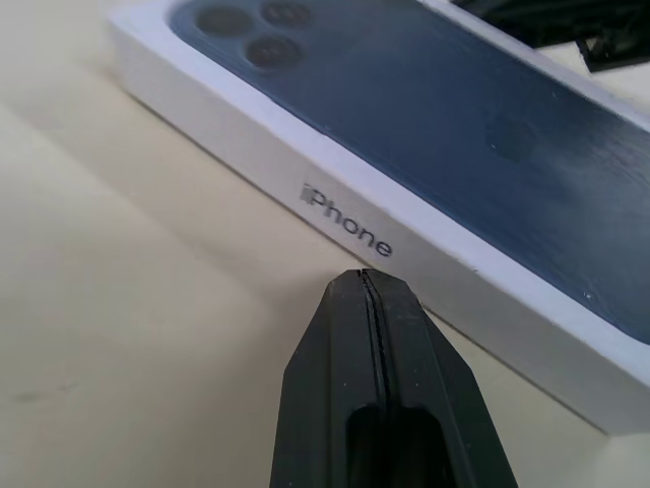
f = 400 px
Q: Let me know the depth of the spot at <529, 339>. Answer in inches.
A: 3.4 in.
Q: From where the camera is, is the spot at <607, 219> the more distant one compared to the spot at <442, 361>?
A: Yes.
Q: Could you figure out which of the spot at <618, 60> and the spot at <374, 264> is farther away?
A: The spot at <618, 60>.
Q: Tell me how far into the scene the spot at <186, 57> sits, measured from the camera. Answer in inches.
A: 3.9 in.
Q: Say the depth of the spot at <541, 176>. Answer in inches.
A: 3.9 in.
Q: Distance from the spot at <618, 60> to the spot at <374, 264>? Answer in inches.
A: 5.2 in.
